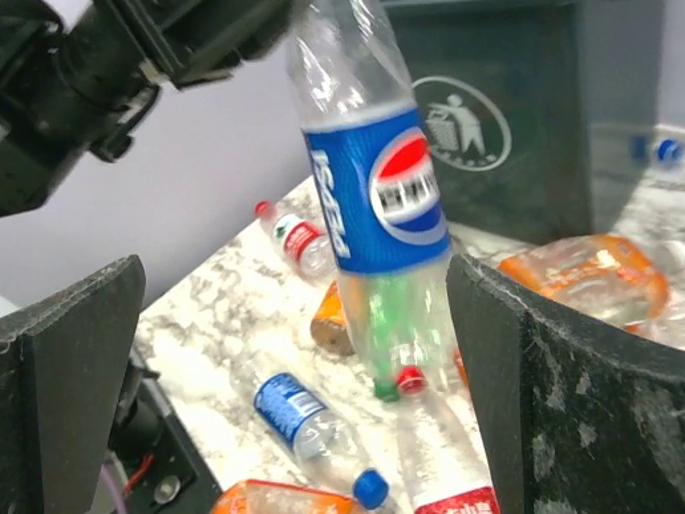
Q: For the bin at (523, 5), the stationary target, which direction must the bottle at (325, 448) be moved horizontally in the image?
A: right
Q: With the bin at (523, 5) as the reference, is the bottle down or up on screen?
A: down
